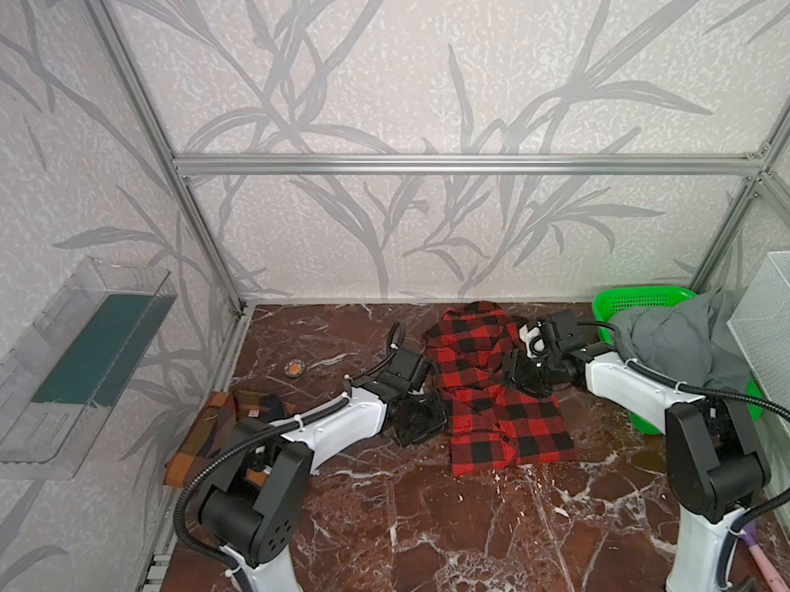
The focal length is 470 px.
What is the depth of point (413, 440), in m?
0.852
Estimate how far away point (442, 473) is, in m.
0.947
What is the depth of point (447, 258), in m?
1.194
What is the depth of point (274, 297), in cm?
128.8
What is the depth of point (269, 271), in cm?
121.6
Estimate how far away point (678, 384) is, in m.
0.578
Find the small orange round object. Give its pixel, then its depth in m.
(293, 368), 1.106 m
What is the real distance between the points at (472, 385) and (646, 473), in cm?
39.3
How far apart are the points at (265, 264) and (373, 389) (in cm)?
67.1
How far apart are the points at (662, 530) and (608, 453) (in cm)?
16.9
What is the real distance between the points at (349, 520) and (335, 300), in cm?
60.8
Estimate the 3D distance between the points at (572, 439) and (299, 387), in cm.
61.5
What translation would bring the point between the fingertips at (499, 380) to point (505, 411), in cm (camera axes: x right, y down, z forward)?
1.1, 6.4, 0.2
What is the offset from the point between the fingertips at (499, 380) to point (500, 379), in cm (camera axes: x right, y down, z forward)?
-0.8, -0.8, -7.8
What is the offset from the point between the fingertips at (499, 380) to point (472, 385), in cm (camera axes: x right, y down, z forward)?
-5.2, 1.5, 6.0
